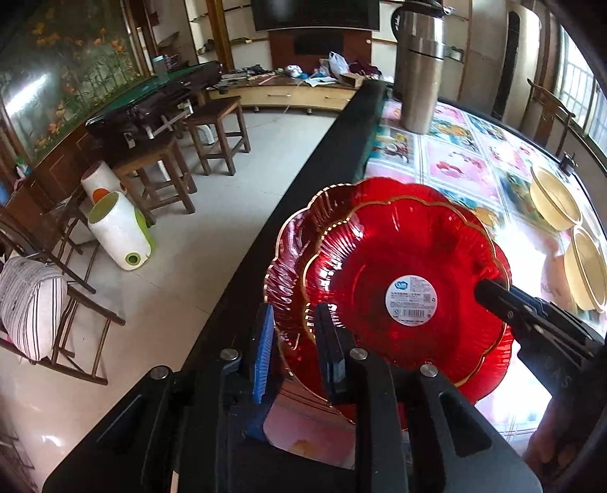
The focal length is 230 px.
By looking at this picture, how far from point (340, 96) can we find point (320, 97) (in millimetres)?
191

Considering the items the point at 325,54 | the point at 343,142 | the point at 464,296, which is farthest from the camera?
the point at 325,54

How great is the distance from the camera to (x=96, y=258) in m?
1.19

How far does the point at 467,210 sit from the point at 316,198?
0.456ft

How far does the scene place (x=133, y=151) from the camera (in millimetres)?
1078

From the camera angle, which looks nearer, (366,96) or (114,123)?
(366,96)

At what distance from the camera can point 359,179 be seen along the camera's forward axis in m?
0.26

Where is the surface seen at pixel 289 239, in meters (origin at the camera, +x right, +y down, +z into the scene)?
(-0.001, -0.006, 0.160)

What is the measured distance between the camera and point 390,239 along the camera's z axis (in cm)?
19.4

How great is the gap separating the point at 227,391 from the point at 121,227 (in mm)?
1234

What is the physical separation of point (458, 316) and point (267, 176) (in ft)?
4.63

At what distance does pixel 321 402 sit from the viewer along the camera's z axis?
13.6 centimetres

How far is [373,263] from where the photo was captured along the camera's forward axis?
0.19 m

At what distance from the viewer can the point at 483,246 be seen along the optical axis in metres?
0.15

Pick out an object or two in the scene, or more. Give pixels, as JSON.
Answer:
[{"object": "red scalloped glass plate", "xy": [401, 265]}, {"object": "steel thermos", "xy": [419, 64]}]

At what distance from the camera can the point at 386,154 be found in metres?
0.29

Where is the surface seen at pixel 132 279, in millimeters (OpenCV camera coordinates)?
(-885, 171, 1079)

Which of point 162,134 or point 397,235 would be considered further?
point 162,134
